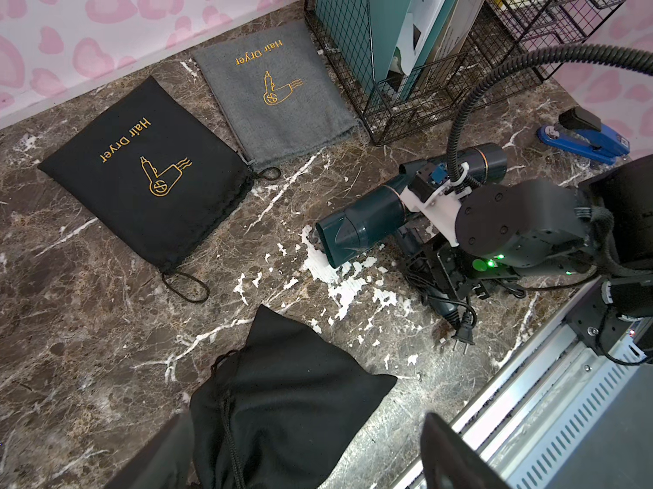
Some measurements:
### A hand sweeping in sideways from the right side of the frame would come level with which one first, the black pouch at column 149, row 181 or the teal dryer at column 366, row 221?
the teal dryer

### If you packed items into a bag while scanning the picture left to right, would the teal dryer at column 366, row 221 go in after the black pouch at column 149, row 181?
yes

